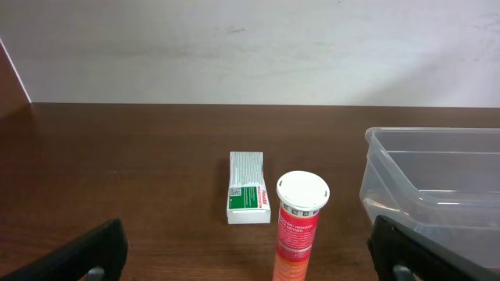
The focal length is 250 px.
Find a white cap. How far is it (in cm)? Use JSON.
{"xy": [302, 190], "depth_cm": 16.2}
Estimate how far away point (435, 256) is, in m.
0.064
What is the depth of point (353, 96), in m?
0.613
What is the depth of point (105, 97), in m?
0.616
